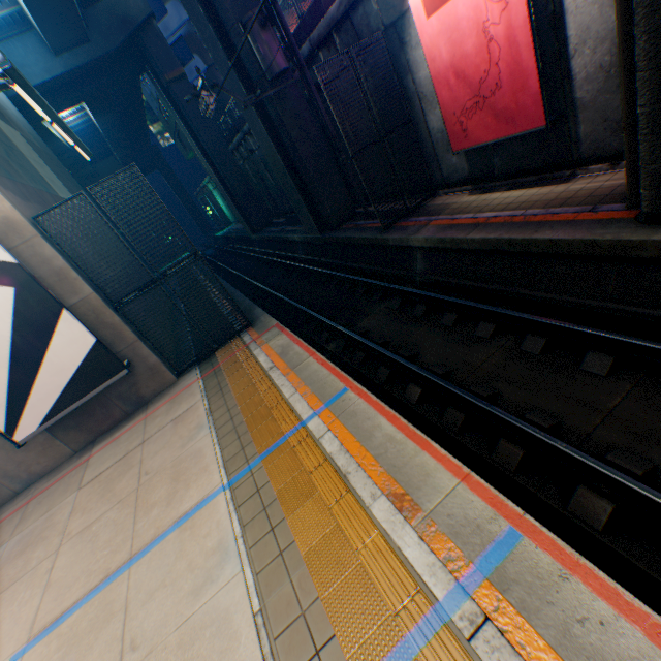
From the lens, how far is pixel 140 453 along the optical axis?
6898 millimetres

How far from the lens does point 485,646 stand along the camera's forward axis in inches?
92.9

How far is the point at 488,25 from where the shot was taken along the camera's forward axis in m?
6.70

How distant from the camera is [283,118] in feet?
41.4

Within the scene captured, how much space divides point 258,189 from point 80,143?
61.9 feet

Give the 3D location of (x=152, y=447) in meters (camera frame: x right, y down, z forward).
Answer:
(-3.71, 2.44, 6.88)

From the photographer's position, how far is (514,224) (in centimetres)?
718

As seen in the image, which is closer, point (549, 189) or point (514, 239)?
point (514, 239)

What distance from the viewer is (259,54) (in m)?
10.4

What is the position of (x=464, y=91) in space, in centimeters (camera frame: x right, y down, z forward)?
(320, -573, 792)

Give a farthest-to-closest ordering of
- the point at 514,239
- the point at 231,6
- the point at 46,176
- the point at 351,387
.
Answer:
1. the point at 46,176
2. the point at 231,6
3. the point at 514,239
4. the point at 351,387

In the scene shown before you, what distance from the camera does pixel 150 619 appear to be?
12.3 ft

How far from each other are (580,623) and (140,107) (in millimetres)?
49527

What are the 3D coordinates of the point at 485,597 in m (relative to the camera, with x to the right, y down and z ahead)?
(1.21, 2.08, 2.58)

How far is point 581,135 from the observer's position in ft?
23.4

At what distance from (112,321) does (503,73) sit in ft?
34.5

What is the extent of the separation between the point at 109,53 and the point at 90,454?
23.8 meters

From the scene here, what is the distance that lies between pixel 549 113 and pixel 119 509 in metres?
11.8

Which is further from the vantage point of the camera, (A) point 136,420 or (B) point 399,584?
(A) point 136,420

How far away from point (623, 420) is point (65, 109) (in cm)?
3109

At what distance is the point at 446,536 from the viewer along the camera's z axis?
120 inches

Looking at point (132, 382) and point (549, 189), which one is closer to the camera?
point (549, 189)

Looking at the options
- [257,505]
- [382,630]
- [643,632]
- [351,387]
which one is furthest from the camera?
[351,387]
